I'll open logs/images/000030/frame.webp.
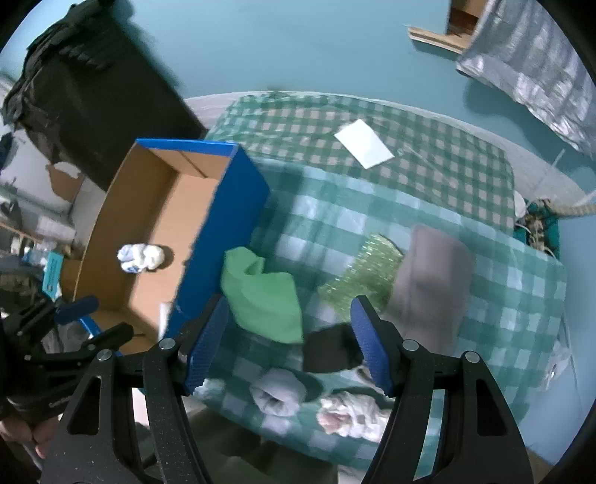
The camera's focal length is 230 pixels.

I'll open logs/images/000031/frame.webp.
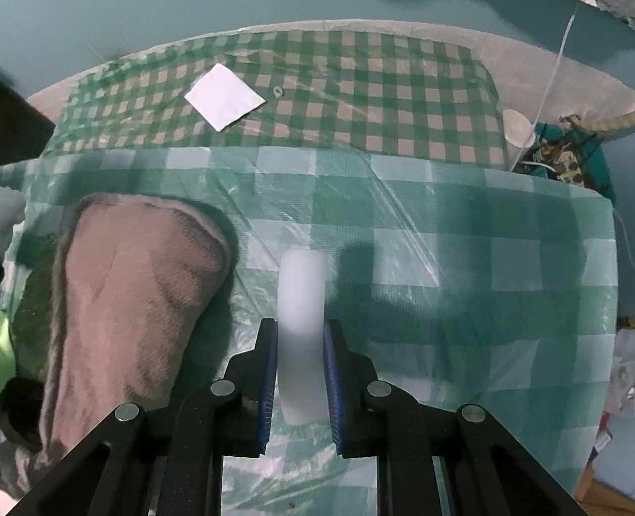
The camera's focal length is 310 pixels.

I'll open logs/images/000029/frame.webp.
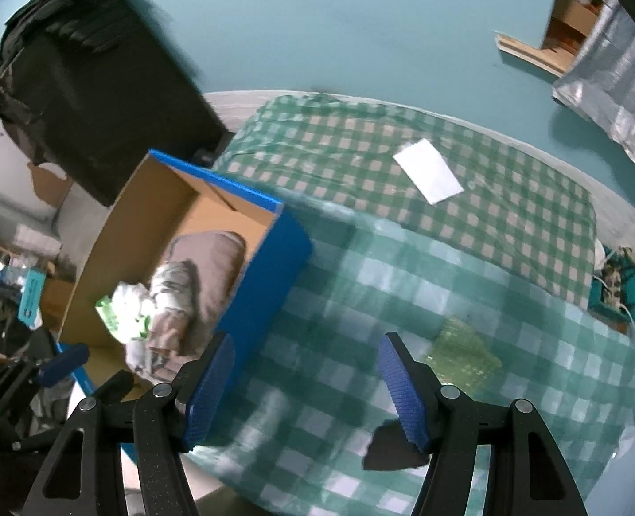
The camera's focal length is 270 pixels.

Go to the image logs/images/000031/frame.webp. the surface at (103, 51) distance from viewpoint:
22.7 inches.
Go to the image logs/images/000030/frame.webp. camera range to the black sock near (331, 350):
8.8 inches.
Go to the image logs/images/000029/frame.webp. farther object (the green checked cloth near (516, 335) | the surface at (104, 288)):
The surface at (104, 288).
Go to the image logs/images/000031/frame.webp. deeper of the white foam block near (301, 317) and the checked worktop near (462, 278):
The checked worktop.
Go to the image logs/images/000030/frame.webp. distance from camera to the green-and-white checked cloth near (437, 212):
10.5 inches.
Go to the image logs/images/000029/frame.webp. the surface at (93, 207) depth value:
60.3 inches.
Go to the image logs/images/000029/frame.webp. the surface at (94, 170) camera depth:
28.4 inches.
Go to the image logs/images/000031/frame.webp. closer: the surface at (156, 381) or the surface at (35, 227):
The surface at (156, 381).
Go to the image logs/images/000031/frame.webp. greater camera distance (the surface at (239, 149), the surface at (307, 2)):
The surface at (307, 2).
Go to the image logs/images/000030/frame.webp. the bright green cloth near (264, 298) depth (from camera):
10.6 inches.
